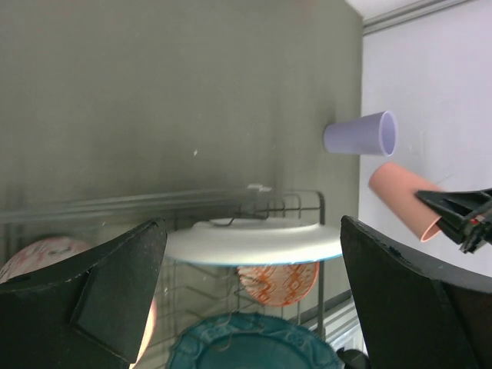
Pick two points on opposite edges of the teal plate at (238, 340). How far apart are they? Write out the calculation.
Actual span ≈ 18.3 cm
Edges: (177, 340), (321, 340)
Span in the image = 321 - 177 = 144 px
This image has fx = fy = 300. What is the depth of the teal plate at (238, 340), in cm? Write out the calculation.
Distance from the camera = focal length × actual span / span in the image = 300 × 18.3 / 144 = 38.1 cm
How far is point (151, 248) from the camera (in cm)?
12.9
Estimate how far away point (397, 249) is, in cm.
9.8
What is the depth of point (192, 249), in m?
0.25
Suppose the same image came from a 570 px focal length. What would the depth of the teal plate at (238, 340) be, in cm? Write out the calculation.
Distance from the camera = focal length × actual span / span in the image = 570 × 18.3 / 144 = 72.4 cm
